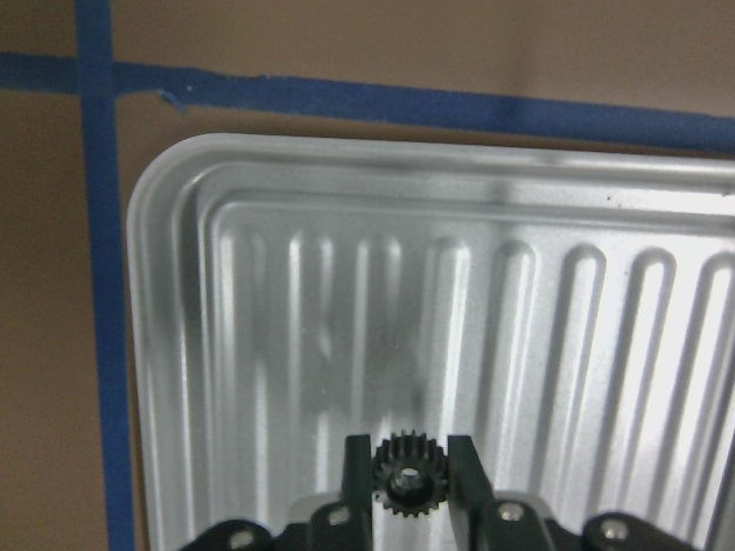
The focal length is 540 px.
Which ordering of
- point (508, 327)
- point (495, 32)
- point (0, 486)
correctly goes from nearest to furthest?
point (495, 32), point (508, 327), point (0, 486)

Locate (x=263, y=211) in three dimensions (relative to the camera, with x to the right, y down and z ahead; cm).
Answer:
(-3.1, -1.9, 15.9)

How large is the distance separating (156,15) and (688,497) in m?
0.221

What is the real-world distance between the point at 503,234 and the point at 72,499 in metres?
0.173

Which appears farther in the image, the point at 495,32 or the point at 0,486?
the point at 0,486

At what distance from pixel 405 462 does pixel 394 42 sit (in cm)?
11.5

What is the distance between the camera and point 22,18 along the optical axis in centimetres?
14.9

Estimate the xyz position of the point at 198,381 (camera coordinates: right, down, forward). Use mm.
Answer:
(-54, 34, 173)

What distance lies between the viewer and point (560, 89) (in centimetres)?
14.9

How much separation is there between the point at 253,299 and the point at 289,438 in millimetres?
49

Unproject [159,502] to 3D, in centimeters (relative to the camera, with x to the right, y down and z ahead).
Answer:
(-6.9, 7.6, 18.1)

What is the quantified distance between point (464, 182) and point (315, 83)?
5.0 cm

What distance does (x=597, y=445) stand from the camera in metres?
0.175

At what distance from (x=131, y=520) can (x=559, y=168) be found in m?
0.185

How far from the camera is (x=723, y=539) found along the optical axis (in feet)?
0.597

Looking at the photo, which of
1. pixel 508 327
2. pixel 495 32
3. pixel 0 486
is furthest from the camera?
pixel 0 486

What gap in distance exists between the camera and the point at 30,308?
17.2cm

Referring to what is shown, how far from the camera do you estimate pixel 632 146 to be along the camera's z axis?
0.499ft

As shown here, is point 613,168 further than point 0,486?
No

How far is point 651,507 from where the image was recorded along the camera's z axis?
180 millimetres

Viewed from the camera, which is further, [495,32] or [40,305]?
[40,305]

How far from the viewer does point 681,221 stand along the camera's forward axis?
155 millimetres

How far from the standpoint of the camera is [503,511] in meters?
0.113
